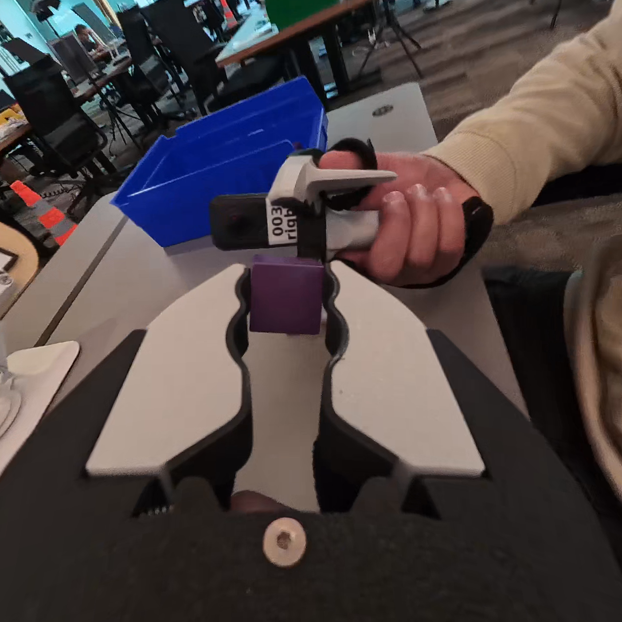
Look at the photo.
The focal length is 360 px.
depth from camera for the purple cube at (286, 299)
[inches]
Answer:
The depth is 5.0 inches.
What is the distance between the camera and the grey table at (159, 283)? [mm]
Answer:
498 millimetres or so.
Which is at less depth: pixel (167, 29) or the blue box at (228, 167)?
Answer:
The blue box at (228, 167), it seems.
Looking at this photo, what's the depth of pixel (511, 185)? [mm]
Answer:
Roughly 293 millimetres from the viewpoint.
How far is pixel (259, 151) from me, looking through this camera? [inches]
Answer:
Approximately 16.1 inches.
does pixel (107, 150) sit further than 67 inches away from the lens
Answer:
yep
